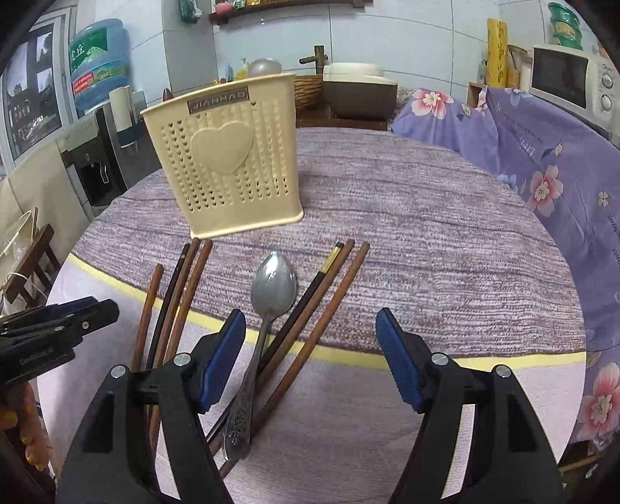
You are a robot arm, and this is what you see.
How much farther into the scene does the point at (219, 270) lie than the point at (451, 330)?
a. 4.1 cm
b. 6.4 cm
b

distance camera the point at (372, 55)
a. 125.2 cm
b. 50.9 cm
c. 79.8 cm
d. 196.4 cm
c

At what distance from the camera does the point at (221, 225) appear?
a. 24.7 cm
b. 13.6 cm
a

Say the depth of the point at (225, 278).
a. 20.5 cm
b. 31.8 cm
a

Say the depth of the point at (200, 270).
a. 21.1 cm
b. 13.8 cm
a

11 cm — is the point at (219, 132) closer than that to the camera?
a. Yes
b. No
b

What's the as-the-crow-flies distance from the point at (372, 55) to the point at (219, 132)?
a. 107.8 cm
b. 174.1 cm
a

